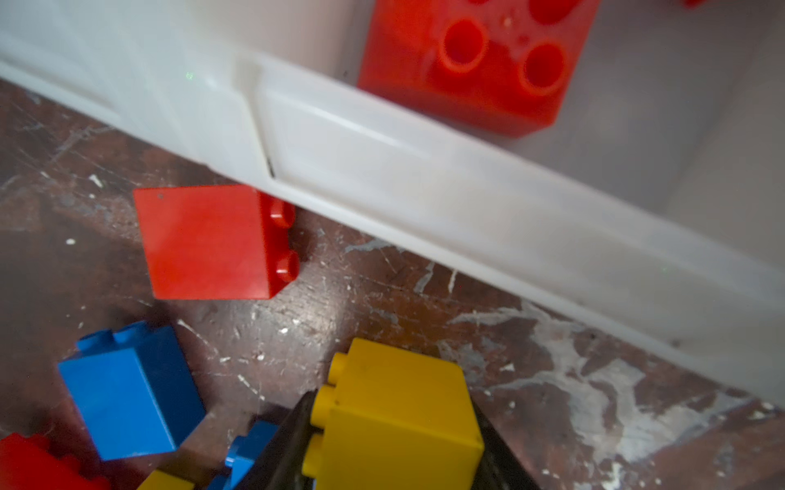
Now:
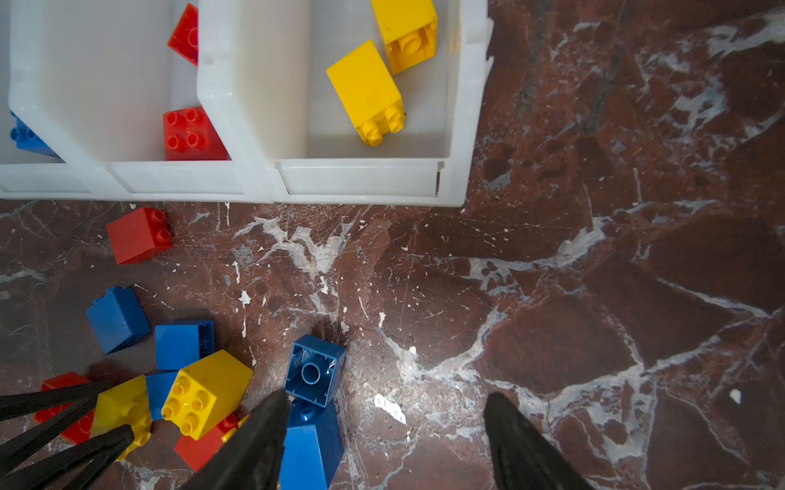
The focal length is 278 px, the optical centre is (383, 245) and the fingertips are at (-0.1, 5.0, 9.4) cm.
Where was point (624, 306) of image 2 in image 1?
out of view
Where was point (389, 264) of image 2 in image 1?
out of view
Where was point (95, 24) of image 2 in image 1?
out of view
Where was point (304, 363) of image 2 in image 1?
out of view
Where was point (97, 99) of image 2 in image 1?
out of view
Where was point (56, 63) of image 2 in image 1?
out of view
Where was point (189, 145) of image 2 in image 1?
[518, 84]
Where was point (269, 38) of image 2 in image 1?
out of view
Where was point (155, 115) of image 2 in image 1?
out of view
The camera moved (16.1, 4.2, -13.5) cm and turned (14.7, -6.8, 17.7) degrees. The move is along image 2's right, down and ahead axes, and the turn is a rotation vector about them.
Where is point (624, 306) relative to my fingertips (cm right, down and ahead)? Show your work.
Match in image 1: out of view, so can't triangulate
Depth by eye ≈ 16.9 cm
Right of the camera ≈ 14.8 cm
Down from the camera ≈ 3.5 cm
From the fingertips = (right, down, depth) - fingertips = (14.8, 3.5, 16.9) - (-0.1, 5.0, 9.4) = (14.9, -1.5, 7.5) cm
Would the fingertips close on that exact spot? no
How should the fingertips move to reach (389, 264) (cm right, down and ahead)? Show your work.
Match in image 1: out of view, so can't triangulate
Depth by eye ≈ 19.5 cm
Right of the camera = (x - centre x) · depth / focal length = (389 - 383) · 19.5 / 278 = 0.4 cm
Down from the camera = (y - centre y) · depth / focal length = (264 - 245) · 19.5 / 278 = 1.3 cm
From the fingertips = (right, down, depth) - fingertips = (0.4, 1.3, 19.5) - (-0.1, 5.0, 9.4) = (0.5, -3.7, 10.1) cm
Would the fingertips close on that exact spot? no
